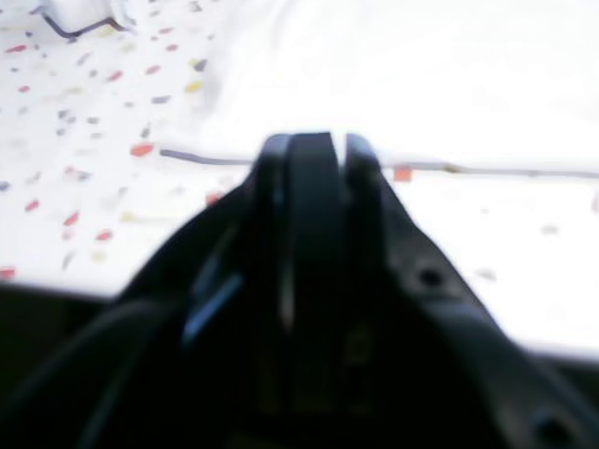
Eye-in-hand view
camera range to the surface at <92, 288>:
11.5in
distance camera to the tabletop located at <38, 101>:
16.2in
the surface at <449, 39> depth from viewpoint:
14.8in
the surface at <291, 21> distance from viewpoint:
16.7in
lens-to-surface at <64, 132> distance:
14.9in
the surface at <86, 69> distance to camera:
16.8in
